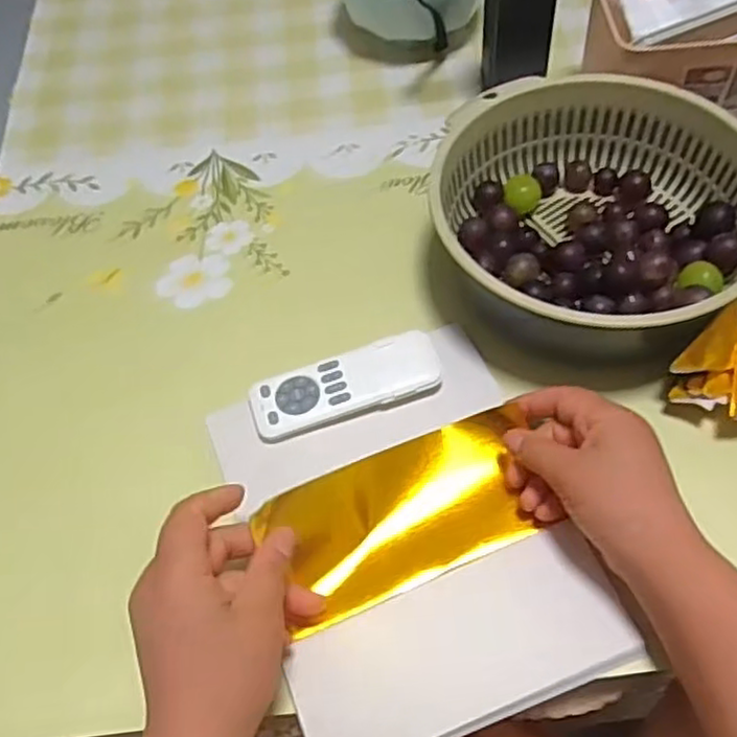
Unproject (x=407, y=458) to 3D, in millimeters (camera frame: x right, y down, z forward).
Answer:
(25, 58, 456)

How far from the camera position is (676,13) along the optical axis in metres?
0.59

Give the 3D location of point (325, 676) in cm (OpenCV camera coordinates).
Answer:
(-2.4, 17.0, 38.9)

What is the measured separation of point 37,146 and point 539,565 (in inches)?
22.40

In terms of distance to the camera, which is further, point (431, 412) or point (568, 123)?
point (568, 123)

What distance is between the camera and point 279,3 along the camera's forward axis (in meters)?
0.78

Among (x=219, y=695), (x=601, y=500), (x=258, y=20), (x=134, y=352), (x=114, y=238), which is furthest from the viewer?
(x=258, y=20)

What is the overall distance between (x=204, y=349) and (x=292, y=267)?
95 mm

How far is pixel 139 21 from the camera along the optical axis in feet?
2.58

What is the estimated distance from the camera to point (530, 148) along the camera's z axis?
1.898 ft

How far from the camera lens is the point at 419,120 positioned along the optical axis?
65.7 centimetres

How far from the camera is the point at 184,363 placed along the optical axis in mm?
543

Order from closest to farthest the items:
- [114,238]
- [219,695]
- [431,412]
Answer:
[219,695] → [431,412] → [114,238]

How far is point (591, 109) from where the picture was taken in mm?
562

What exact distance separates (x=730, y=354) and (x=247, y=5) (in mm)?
607

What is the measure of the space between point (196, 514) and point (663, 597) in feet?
0.78

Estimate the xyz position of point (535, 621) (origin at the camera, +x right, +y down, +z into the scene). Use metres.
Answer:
(0.096, 0.145, 0.401)

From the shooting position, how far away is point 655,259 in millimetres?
483

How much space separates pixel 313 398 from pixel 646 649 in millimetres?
252

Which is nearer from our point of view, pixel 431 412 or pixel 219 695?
pixel 219 695

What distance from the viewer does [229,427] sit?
482 millimetres

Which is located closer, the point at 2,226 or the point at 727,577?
the point at 727,577

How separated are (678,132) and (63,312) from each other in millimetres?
478
